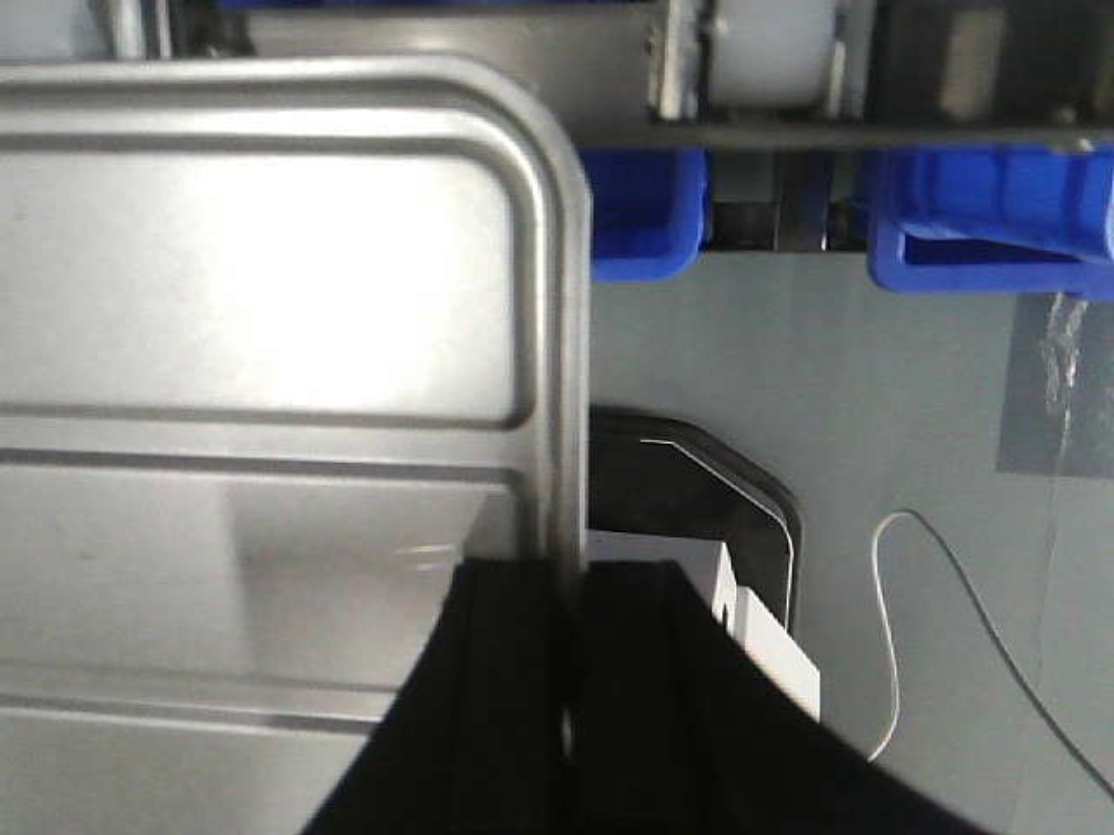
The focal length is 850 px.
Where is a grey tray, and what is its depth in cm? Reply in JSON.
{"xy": [296, 279], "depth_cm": 11.9}
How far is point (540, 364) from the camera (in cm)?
11.8
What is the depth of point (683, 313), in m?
0.962
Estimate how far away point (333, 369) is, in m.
0.123
